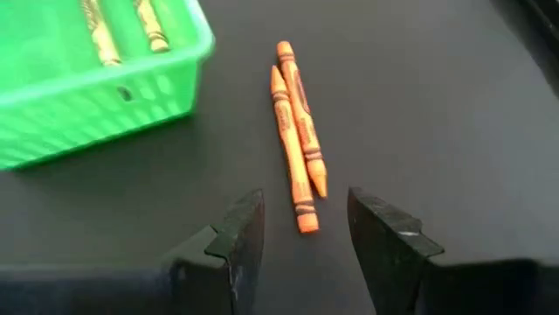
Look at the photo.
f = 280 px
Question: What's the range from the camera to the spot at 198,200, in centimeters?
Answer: 13.5cm.

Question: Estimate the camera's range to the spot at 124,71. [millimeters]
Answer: 91mm.

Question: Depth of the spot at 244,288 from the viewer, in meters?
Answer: 0.075m.

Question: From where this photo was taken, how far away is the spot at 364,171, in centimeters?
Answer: 15.1cm.

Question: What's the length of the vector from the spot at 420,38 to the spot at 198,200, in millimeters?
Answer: 180mm.

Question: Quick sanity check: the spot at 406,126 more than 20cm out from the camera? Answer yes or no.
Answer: No.

